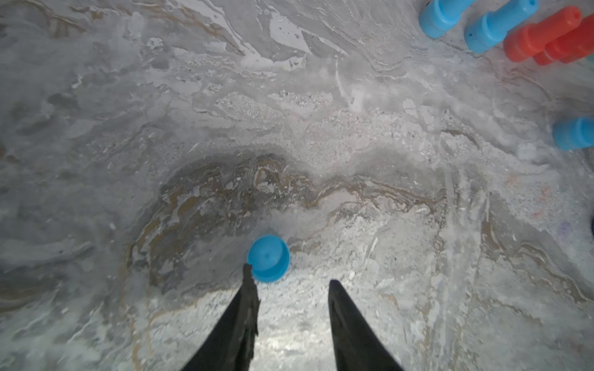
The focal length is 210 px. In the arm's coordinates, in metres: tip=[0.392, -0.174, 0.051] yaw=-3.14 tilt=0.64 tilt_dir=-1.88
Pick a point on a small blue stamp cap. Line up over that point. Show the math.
Small blue stamp cap: at (269, 258)
Where the gripper would land: (281, 270)
Error right in the image ≈ -0.007 m
Error up in the image ≈ 0.007 m
Image right, in the arm's axes = (cos(yaw), sin(yaw)) = (cos(-3.14), sin(-3.14)) = (-1.000, -0.002)
Image up, in the arm's axes = (-sin(yaw), cos(yaw)) = (0.002, -1.000)
Move = error right × image right + error up × image up = -0.007 × (-1.000, -0.002) + 0.007 × (0.002, -1.000) = (0.007, -0.007) m
Target = tip + move = (0.392, -0.174) + (0.007, -0.007) = (0.399, -0.181) m
Distance to move = √(0.007² + (-0.007)²) = 0.010 m
Lined up to begin with (within 0.02 m)? 0.010 < 0.02, so yes
